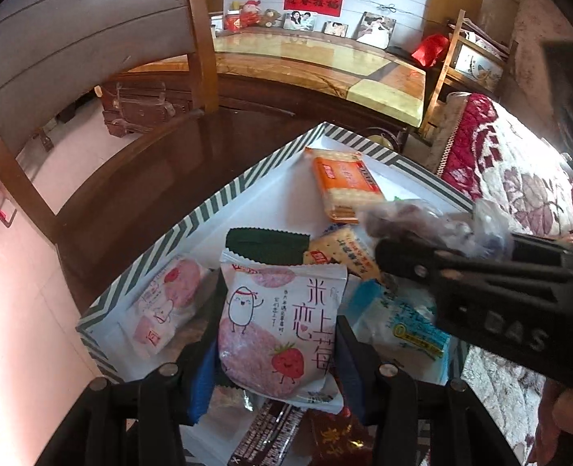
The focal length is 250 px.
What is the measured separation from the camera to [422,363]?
10.8 cm

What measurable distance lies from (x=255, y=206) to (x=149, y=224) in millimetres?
107

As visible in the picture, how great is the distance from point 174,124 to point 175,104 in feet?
1.756

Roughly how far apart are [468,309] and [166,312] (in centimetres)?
14.6

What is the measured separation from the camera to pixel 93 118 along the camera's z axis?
1288mm

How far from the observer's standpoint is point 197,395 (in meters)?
0.063

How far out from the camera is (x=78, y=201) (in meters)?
0.235

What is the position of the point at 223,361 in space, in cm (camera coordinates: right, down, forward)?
(-2.4, 4.9, 8.5)

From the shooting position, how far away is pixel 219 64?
543mm

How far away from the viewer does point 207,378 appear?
7.5 cm

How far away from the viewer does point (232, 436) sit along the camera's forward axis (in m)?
0.112

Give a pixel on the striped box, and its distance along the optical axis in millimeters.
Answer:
(183, 233), 178 millimeters

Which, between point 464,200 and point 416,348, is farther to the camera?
point 464,200

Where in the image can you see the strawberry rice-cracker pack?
[281,327]

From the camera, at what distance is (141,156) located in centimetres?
28.9

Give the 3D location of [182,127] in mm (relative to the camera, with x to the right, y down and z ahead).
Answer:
(-157, -166, 336)

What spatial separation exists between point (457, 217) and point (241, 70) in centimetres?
57.3

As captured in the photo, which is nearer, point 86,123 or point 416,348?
point 416,348

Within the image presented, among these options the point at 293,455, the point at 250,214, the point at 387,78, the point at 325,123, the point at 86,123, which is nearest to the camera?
the point at 293,455
